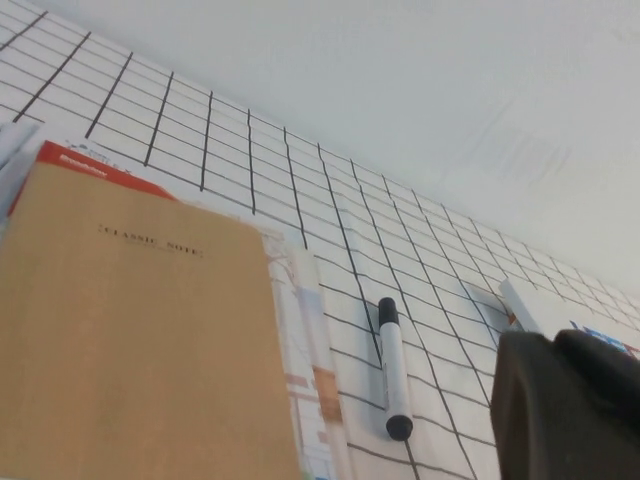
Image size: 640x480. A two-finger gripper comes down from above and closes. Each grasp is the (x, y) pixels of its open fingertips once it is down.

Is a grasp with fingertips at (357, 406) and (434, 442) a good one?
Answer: No

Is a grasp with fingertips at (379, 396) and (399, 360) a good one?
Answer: No

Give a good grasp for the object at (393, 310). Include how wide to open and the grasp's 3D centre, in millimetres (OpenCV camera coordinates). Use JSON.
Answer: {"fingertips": [[366, 352], [410, 372]], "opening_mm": 35, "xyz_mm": [52, 80, 423]}

